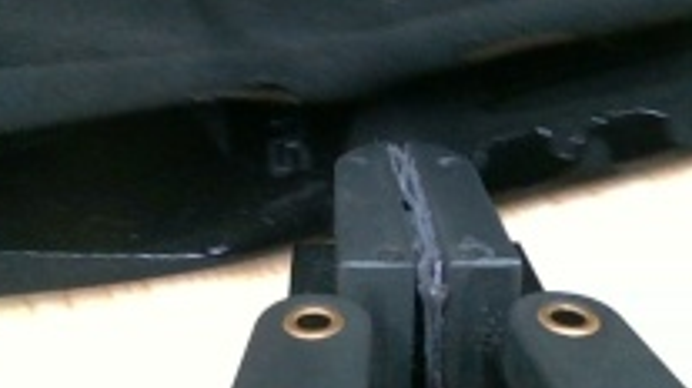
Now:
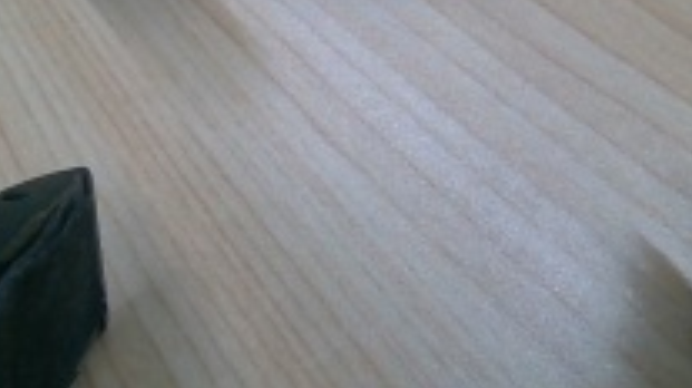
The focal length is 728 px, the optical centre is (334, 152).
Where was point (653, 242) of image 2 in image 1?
out of view
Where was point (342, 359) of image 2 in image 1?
out of view
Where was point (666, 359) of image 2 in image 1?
out of view
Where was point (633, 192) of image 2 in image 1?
out of view
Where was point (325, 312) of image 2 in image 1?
out of view
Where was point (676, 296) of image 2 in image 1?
out of view
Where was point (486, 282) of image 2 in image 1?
out of view
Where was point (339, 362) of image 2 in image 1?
out of view
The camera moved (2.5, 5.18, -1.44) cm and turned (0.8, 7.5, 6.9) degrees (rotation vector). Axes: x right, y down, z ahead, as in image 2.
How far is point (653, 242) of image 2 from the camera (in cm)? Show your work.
In image 1: out of view, so can't triangulate
Estimated depth ≈ 10.7 cm
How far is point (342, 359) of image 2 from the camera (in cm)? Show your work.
In image 1: out of view, so can't triangulate
Estimated depth ≈ 9.8 cm
